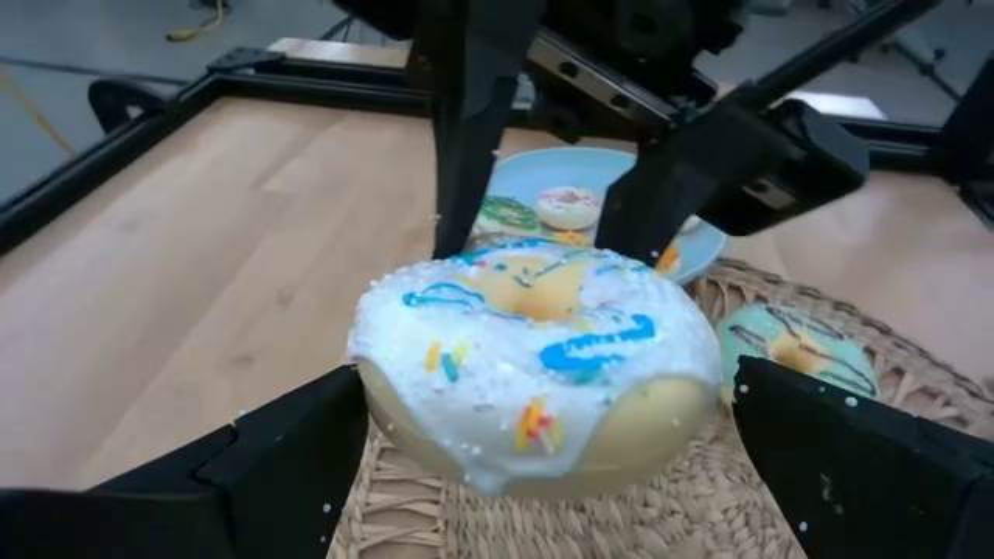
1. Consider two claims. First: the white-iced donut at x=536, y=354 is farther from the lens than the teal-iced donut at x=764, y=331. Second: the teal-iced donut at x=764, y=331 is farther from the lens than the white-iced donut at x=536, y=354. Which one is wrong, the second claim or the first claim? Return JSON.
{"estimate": "the first claim"}
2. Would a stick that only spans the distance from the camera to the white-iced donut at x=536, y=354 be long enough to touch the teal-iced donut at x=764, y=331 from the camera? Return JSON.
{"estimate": "no"}
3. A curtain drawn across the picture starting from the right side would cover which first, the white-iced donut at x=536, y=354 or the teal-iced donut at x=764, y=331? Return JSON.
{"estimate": "the teal-iced donut"}
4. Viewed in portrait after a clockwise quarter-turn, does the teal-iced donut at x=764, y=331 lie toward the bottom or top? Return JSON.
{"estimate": "bottom"}
